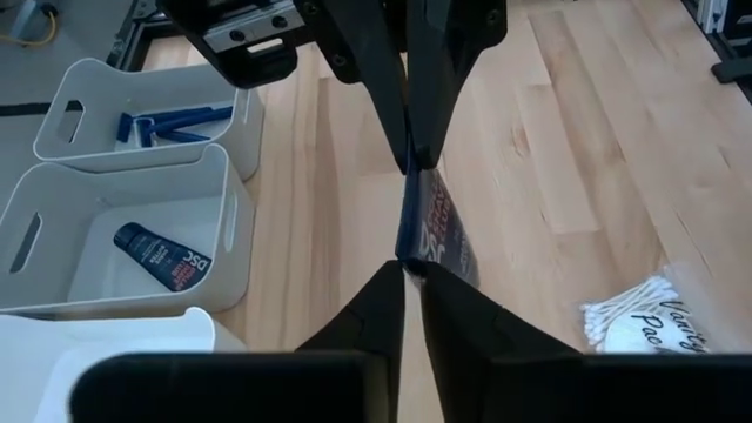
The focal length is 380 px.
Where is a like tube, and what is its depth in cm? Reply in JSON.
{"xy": [165, 255], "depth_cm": 36.0}
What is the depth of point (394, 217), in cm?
37.7
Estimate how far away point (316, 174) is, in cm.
40.9
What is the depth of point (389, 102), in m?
0.111
